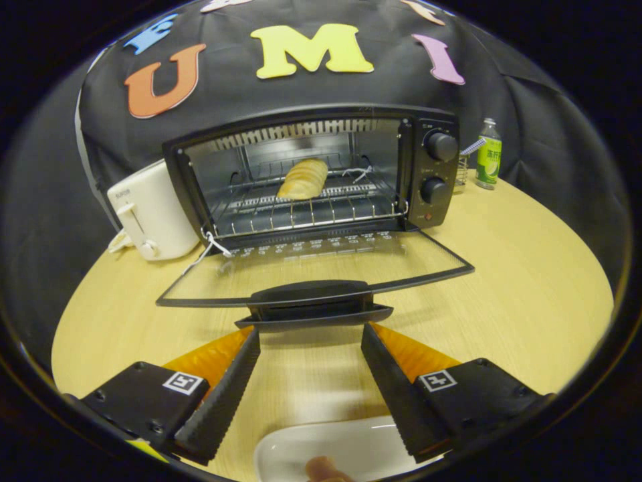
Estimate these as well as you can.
- What's farther from the viewpoint: the point at [217, 264] or the point at [248, 163]?
- the point at [248, 163]
- The toaster @ [152, 213] nearer to the lens than the point at [178, 260]?
- yes
- Check whether the point at [377, 359] lies at a greater depth than the point at [289, 242].
- no
- Relative to the camera, is the point at [440, 303] nearer than the point at [178, 225]?
- yes
- Roughly how far is the toaster @ [152, 213] from the point at [440, 303] in the actual scene? A rough figure will do. Write numbers in words.
- thirty-seven centimetres
